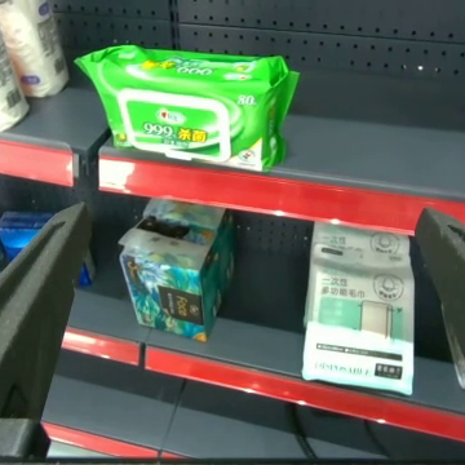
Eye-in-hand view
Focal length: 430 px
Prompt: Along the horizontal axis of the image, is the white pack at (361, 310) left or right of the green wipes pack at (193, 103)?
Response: right

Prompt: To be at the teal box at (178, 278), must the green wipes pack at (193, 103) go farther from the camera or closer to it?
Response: farther

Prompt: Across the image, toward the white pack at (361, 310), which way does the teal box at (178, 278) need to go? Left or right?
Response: right

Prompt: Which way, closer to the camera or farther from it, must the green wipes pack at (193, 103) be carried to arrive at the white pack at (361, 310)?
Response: farther

